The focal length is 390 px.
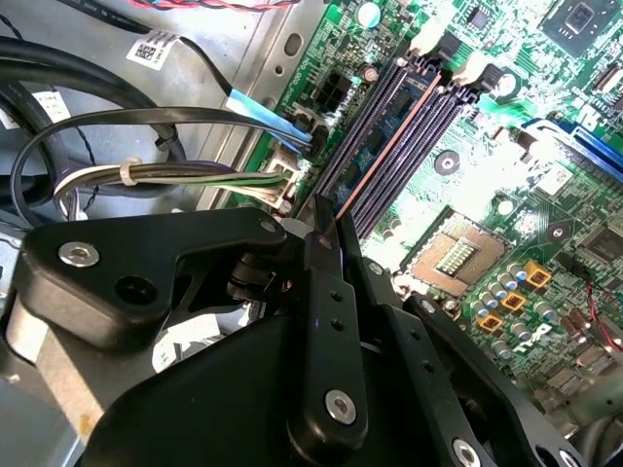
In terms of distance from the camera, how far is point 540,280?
0.675 feet

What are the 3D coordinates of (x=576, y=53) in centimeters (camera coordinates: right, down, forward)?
(10.9, -7.4, 15.6)

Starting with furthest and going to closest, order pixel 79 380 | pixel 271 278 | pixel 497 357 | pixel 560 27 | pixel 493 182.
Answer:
pixel 497 357 → pixel 493 182 → pixel 560 27 → pixel 271 278 → pixel 79 380

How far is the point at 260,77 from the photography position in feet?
0.546

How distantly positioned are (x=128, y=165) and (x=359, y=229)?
0.349 feet

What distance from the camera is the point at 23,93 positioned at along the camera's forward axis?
137mm

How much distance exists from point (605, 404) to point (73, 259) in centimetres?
28.4

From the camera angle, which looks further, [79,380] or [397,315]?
[397,315]

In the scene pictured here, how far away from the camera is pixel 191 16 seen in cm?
15.5

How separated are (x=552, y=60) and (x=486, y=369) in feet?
0.437

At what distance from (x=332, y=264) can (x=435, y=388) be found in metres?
0.045

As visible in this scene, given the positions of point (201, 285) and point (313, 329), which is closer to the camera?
point (313, 329)

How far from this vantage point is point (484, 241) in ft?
0.649

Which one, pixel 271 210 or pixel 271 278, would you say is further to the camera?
pixel 271 210

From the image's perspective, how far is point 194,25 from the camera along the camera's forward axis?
6.18 inches

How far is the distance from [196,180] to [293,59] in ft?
0.244

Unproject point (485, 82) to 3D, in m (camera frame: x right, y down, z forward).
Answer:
(0.065, -0.056, 0.142)

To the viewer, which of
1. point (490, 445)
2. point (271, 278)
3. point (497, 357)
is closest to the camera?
point (490, 445)

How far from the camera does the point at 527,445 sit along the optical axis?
0.250 ft

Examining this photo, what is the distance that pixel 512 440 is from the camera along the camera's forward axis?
0.079 metres

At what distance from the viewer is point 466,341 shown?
106 mm

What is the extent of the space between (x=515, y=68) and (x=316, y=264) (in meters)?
0.124

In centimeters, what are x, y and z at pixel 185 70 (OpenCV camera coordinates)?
(-5.4, -7.1, 16.7)
